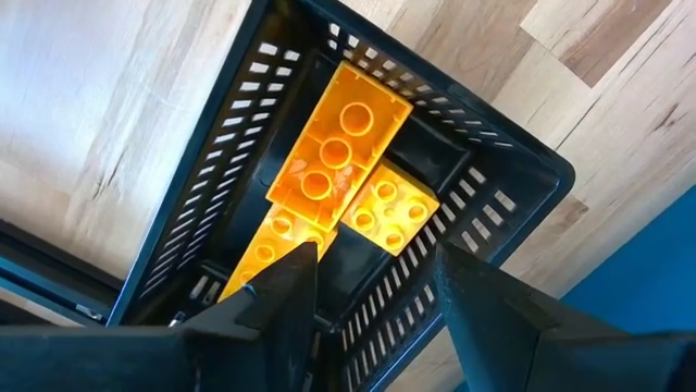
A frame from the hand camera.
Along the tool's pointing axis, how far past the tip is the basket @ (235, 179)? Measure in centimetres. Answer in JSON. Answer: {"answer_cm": 6.0}
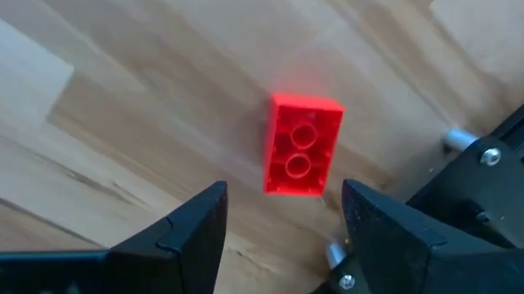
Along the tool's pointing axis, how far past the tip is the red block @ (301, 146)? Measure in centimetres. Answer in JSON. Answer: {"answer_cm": 3.2}
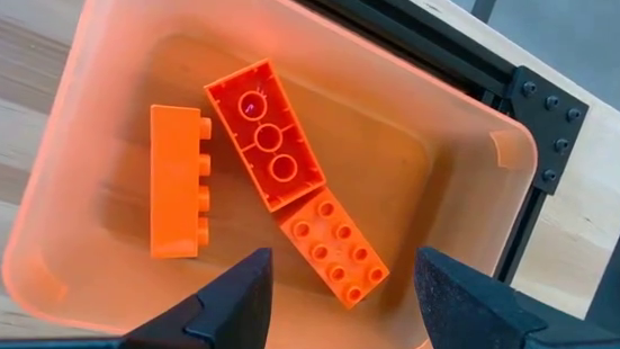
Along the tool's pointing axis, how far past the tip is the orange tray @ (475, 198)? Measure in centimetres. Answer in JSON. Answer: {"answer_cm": 8.8}
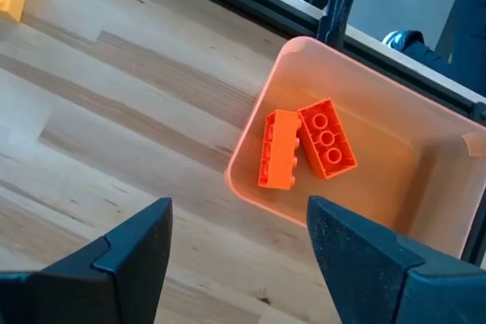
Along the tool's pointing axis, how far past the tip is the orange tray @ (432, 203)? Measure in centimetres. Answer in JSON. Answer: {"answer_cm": 14.2}
